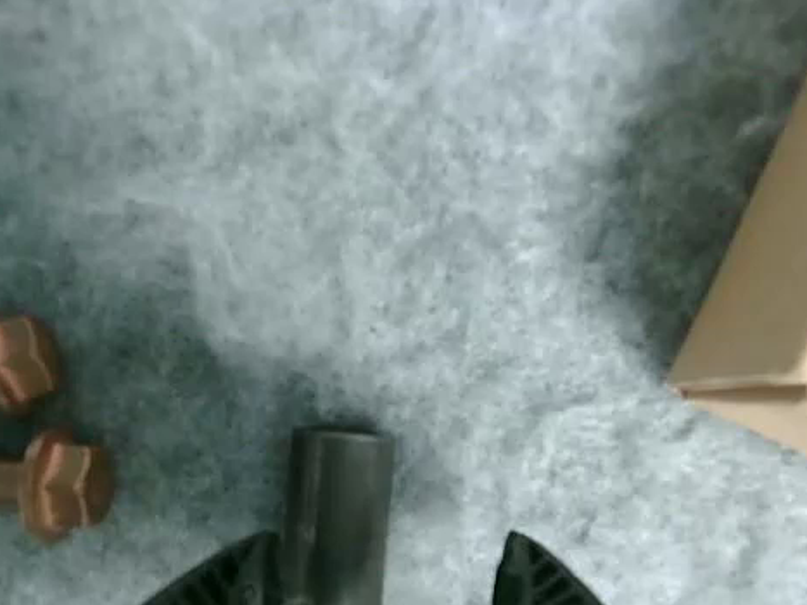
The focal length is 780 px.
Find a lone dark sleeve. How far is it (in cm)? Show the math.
Pixel: (339, 531)
Edge pixels: (284, 528), (386, 537)
Apparent span = √((386 − 284)² + (537 − 528)²) = 102 px
Actual span ≈ 1.7 cm
Depth = focal length × actual span ÷ apparent span = 780 × 1.7 ÷ 102 = 13.0 cm
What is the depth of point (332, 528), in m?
0.125
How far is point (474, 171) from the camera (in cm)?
13.7
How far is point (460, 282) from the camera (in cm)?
13.8
